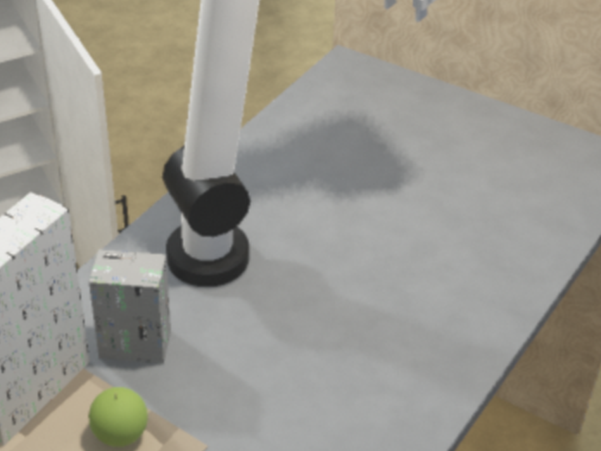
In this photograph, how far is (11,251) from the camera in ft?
4.480

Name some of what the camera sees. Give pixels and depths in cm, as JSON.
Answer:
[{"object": "box", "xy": [130, 306], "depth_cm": 155.3}]

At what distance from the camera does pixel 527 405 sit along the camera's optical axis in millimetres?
2552

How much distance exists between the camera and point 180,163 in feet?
5.507

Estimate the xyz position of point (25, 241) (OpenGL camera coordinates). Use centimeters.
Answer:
(-34.0, -1.9, -138.0)

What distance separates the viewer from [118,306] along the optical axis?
5.099ft

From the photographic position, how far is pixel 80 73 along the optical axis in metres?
2.235

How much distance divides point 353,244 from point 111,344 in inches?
17.36

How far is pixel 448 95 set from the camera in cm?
214.7

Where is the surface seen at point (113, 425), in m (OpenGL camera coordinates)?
(-0.244, -0.261, -1.463)

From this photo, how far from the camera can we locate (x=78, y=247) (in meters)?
2.791

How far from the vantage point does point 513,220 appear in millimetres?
1887
